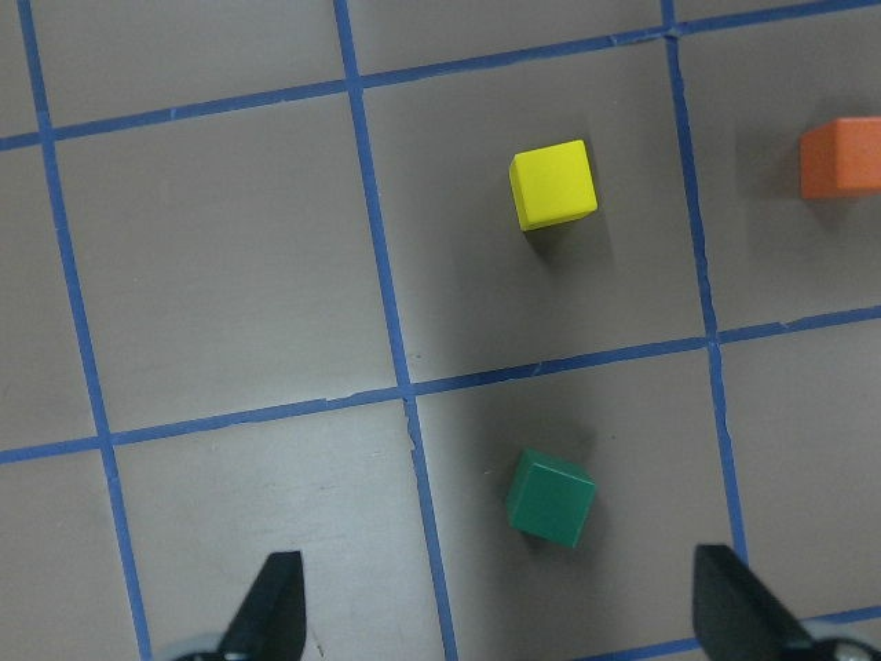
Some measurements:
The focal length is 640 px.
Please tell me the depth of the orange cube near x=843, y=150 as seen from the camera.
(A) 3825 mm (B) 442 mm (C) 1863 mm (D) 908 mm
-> (B) 442 mm
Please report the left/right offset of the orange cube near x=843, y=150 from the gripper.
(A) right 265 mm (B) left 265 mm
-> (A) right 265 mm
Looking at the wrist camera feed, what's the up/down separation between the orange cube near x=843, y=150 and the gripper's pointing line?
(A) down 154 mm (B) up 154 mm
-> (B) up 154 mm
